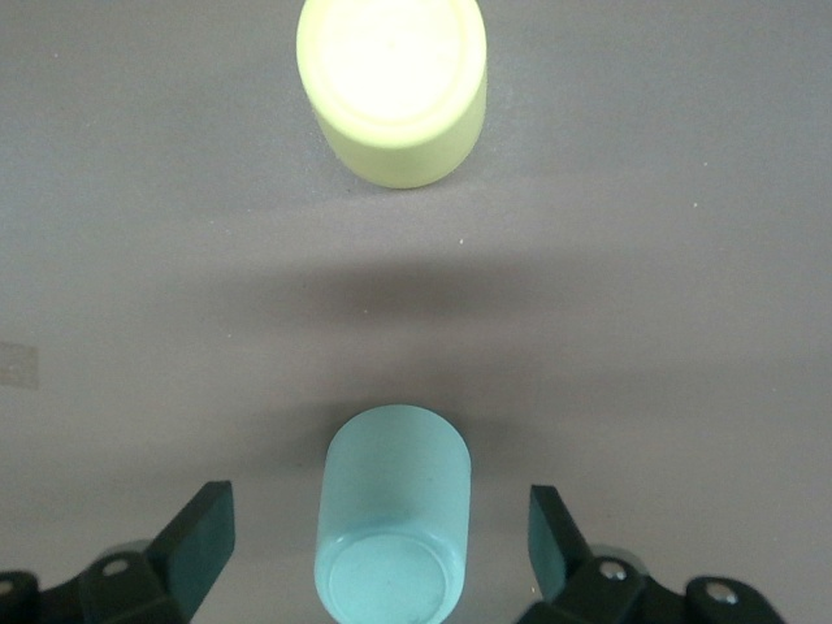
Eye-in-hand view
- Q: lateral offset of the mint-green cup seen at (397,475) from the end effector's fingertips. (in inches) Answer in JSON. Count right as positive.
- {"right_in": 0.1}
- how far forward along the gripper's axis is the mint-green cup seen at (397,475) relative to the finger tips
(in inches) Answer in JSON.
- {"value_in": 1.4}
